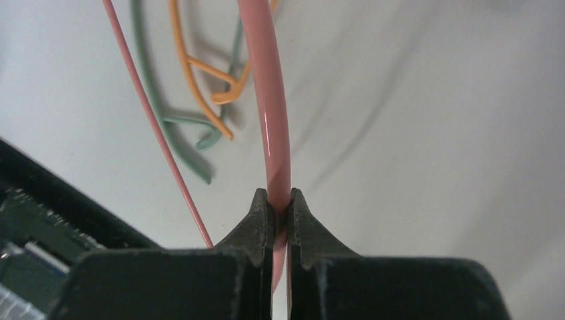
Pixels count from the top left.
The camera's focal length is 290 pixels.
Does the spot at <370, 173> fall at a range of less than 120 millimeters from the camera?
No.
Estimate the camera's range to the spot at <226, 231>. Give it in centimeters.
Depth: 30.7 centimeters.
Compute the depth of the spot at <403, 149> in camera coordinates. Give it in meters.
Looks like 0.277 meters.
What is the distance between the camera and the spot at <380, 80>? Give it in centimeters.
26.9 centimeters from the camera.
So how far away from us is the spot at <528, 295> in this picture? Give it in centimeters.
Around 28.9 centimeters.
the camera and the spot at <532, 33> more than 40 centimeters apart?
No.
